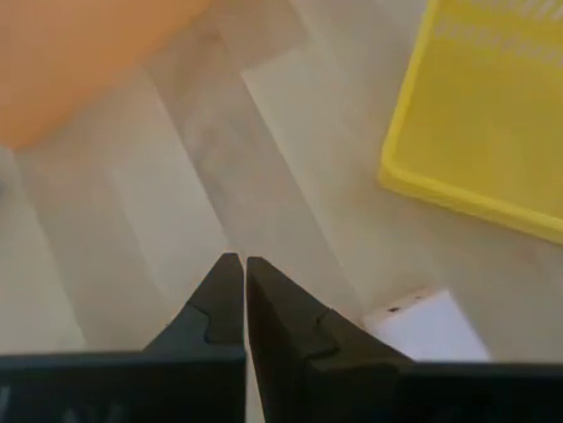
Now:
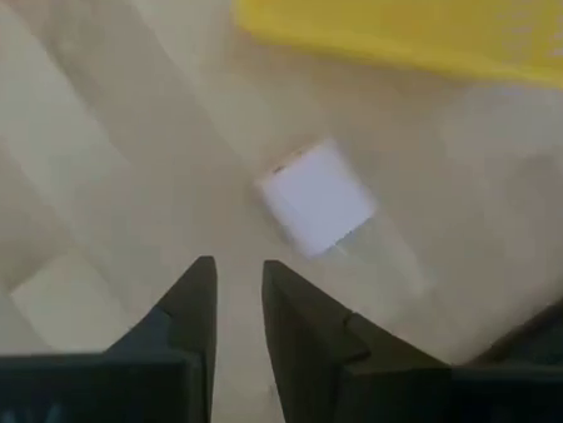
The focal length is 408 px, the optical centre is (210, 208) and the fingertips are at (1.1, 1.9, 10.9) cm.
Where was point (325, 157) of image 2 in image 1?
[445, 302]
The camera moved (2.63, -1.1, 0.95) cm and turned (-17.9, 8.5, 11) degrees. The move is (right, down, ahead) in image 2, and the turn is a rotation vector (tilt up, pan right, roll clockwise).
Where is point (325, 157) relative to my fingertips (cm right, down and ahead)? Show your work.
Match in image 1: (445, 302)
Lens distortion: small
Corrected for the turn = (445, 302) rotated by (17.9, -8.5, -11) degrees = (370, 134)
Disparity in x = 370 - 325 = 45 px
Pixels from centre = 370 - 210 = 160 px
Depth = (focal length · move right - pixels from centre · move ahead) / disparity = (408 · 2.63 - 160 · 0.95) / 45 = (1073.04 - 152) / 45 = 921.04 / 45 = 20.5 cm
Right of the camera = (x - centre x) · depth / focal length = (325 - 210) · 20.5 / 408 = 5.8 cm
Down from the camera = (y - centre y) · depth / focal length = (157 - 208) · 20.5 / 408 = -2.6 cm
From the fingertips = (right, down, depth) - fingertips = (5.8, -2.6, 20.5) - (1.1, 1.9, 10.9) = (4.7, -4.5, 9.6) cm
Is that point where the fingertips would close? no
